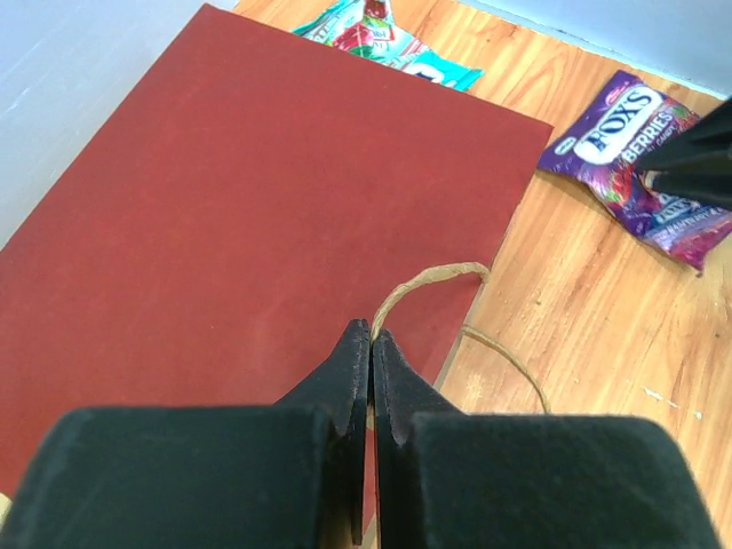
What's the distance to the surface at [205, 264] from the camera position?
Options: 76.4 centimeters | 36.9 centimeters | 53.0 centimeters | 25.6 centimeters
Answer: 25.6 centimeters
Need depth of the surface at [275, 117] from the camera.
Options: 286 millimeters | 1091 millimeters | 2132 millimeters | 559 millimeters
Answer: 286 millimeters
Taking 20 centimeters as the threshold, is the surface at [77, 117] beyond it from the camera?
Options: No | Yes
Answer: Yes
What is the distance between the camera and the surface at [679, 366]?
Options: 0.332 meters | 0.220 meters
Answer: 0.332 meters
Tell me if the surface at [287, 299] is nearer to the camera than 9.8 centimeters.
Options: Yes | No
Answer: No
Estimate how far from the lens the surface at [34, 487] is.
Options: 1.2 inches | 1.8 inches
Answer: 1.2 inches
